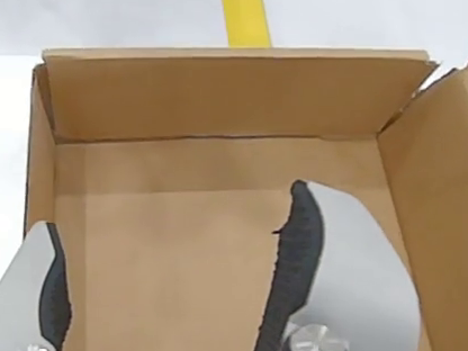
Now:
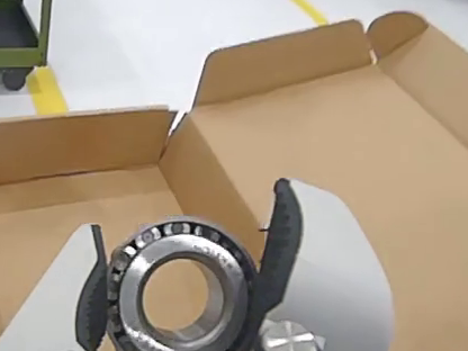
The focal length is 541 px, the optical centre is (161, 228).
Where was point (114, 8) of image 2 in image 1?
out of view
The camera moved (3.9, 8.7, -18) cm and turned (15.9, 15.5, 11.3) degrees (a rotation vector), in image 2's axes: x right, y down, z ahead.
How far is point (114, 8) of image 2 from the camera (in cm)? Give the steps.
Same point in image 1: out of view, so can't triangulate
Depth by eye: about 200.2 cm
